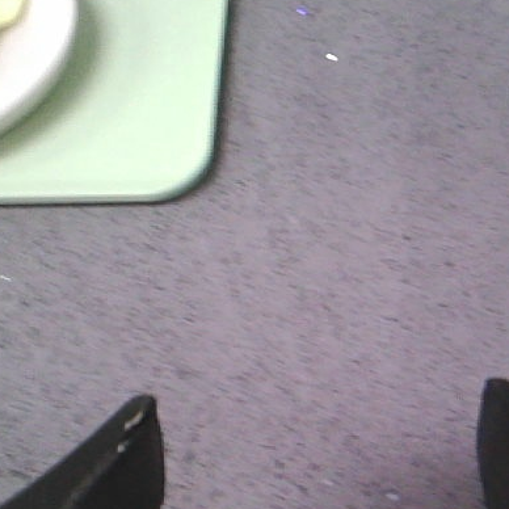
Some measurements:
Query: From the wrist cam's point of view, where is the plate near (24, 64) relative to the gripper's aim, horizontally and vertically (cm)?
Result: 20cm left / 4cm up
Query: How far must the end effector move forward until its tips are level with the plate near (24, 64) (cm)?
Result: 35cm
